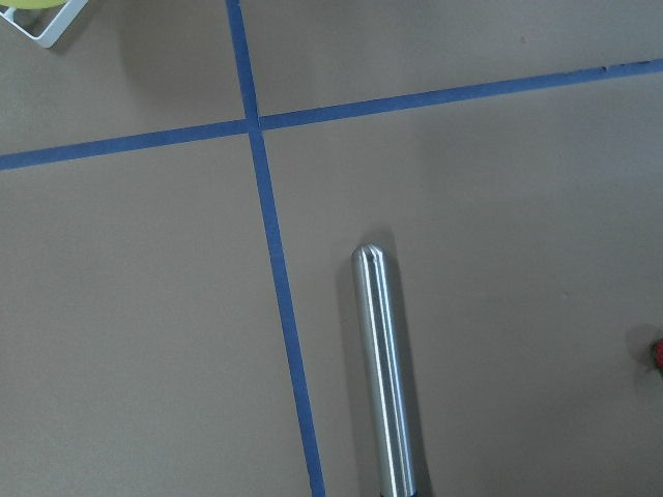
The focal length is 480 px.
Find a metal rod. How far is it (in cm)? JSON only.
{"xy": [369, 263], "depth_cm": 33.5}
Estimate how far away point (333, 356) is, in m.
0.34
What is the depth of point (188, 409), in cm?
33.6
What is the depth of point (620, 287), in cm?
36.3
